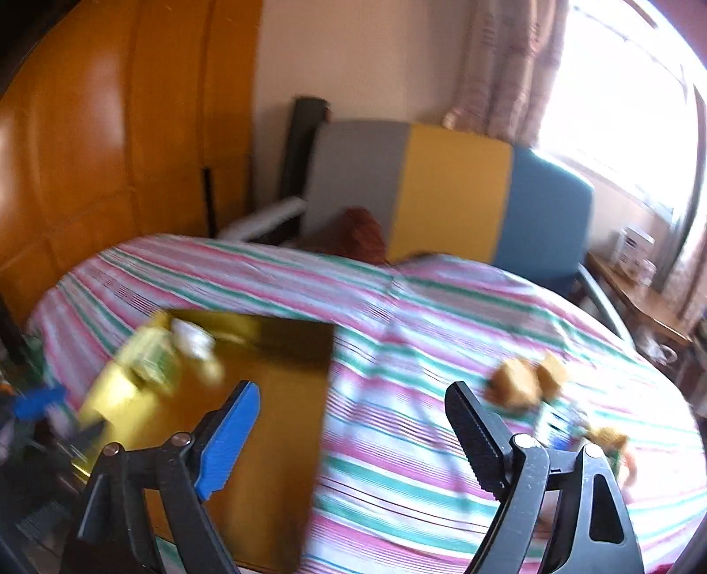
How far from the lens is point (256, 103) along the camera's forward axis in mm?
1096

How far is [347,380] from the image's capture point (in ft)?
1.056

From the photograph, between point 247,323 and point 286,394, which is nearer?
point 286,394

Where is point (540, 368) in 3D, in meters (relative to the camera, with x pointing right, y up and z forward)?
(0.273, -0.088, 0.318)

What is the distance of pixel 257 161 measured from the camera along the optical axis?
129.2cm

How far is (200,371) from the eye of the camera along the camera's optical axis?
30.6 centimetres

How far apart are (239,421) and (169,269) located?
58.8 cm

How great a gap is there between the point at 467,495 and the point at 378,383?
17.1cm

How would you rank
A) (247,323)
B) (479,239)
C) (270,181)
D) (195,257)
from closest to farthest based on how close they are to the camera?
(247,323)
(195,257)
(479,239)
(270,181)

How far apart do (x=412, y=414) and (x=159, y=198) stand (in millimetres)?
1151

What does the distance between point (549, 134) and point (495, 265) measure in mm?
736

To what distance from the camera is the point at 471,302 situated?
17.82 inches

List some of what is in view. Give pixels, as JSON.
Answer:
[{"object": "side shelf", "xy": [641, 300]}]

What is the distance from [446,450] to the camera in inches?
9.76

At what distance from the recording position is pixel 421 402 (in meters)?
0.298

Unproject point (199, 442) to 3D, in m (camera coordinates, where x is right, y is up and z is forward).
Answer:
(-0.045, -0.040, 0.064)

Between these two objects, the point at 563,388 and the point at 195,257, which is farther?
the point at 195,257

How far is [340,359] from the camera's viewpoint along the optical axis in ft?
1.141
